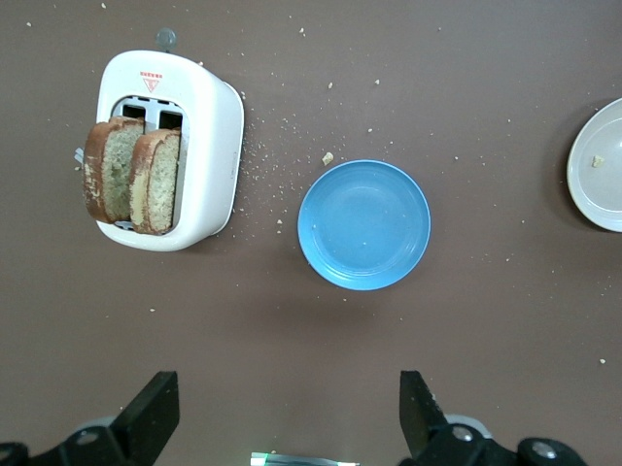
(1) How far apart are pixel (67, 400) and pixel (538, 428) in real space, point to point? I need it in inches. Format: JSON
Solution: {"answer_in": 32.5}
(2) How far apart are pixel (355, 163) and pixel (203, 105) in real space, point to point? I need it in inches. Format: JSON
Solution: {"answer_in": 9.0}
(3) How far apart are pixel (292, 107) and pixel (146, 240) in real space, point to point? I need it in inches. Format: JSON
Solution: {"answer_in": 11.1}
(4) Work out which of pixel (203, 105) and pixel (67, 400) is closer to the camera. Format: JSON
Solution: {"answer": "pixel (203, 105)"}
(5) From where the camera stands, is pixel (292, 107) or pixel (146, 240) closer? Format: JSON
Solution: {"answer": "pixel (146, 240)"}
